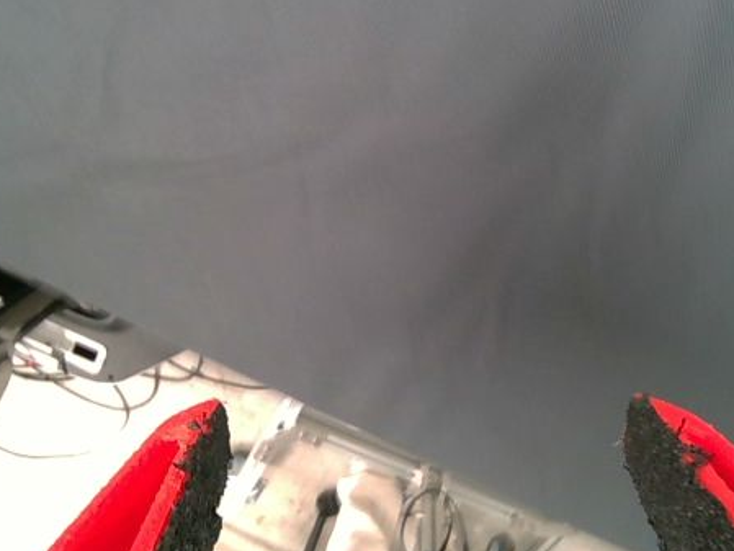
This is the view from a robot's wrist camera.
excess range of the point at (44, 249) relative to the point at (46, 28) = 3.9 cm.
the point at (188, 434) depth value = 8.5 cm.
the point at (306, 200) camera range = 22.8 cm.
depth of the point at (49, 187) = 23.1 cm.
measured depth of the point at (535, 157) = 21.5 cm.
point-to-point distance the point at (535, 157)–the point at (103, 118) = 15.0 cm.
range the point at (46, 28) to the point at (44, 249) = 8.3 cm.
